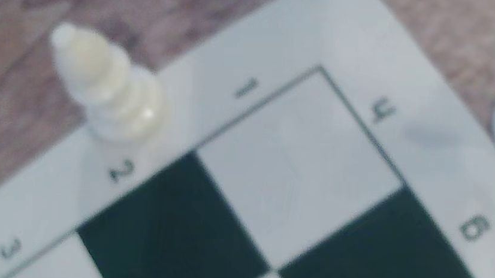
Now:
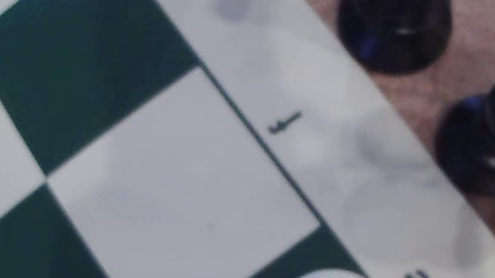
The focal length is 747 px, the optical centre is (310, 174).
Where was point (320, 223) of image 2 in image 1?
out of view
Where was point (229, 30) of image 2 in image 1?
out of view
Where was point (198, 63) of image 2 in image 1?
out of view
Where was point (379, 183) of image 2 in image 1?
out of view
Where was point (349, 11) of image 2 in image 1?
out of view
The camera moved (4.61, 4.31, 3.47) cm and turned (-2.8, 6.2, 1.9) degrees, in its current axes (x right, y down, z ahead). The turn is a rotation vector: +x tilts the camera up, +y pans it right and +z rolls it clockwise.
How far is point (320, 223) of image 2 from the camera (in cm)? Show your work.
In image 1: out of view, so can't triangulate
Estimated depth ≈ 13.2 cm
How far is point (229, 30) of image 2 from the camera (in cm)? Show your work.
In image 1: out of view, so can't triangulate
Estimated depth ≈ 13.9 cm
